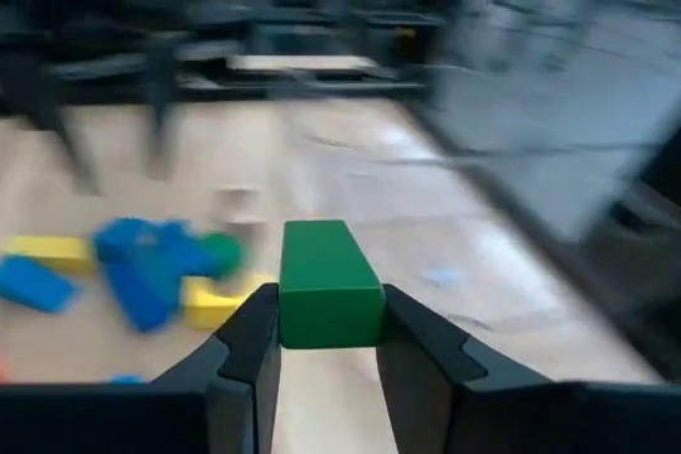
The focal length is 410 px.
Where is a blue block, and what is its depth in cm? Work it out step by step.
Pixel: (24, 283)
Endpoints: (25, 306), (40, 265)
Size in pixels = sqrt((40 - 25)^2 + (306 - 265)^2) = 44 px
Actual size ≈ 3.2 cm
Distance from the camera = focal length * actual size / size in pixels = 410 * 3.2 / 44 = 29.8 cm
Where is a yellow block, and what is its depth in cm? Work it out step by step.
Pixel: (63, 252)
Endpoints: (4, 251), (93, 256)
Size in pixels = sqrt((93 - 4)^2 + (256 - 251)^2) = 89 px
Actual size ≈ 7.4 cm
Distance from the camera = focal length * actual size / size in pixels = 410 * 7.4 / 89 = 34.1 cm
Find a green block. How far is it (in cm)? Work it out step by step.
Pixel: (332, 291)
Endpoints: (279, 285), (381, 285)
Size in pixels = 381 - 279 = 102 px
Actual size ≈ 2.4 cm
Distance from the camera = focal length * actual size / size in pixels = 410 * 2.4 / 102 = 9.6 cm
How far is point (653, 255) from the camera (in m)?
0.33
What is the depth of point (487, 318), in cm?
35.1
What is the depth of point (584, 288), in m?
0.38
